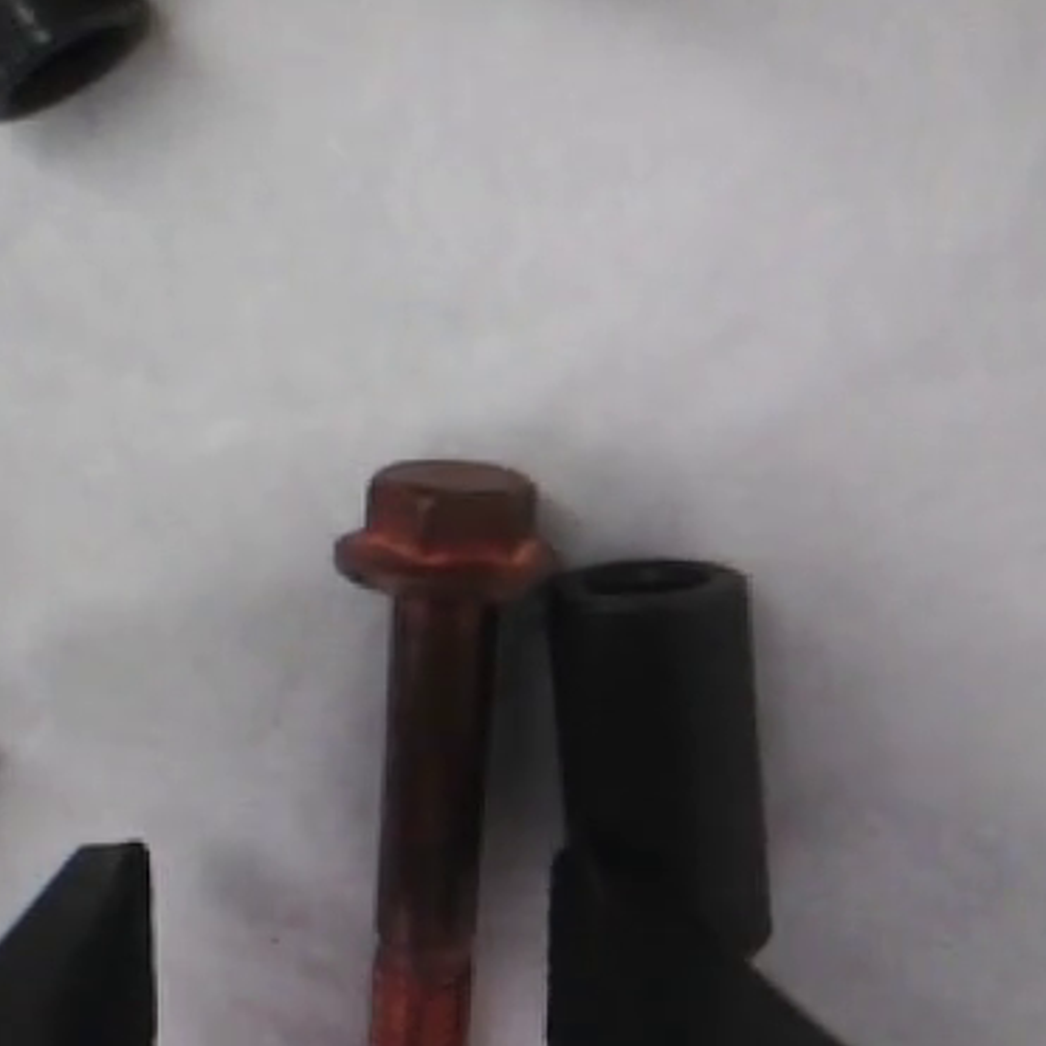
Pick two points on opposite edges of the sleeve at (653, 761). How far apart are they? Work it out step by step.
Actual span ≈ 1.8 cm
Edges: (563, 768), (759, 755)
Span in the image = √((759 − 563)² + (768 − 755)²) = 196 px
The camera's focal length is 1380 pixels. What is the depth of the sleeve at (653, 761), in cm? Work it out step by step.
Distance from the camera = focal length × actual span / span in the image = 1380 × 1.8 / 196 = 12.7 cm
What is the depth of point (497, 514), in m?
0.122
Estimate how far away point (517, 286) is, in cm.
13.0
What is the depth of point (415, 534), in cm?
12.1
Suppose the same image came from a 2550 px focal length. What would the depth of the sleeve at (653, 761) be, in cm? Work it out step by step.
Distance from the camera = focal length × actual span / span in the image = 2550 × 1.8 / 196 = 23.4 cm
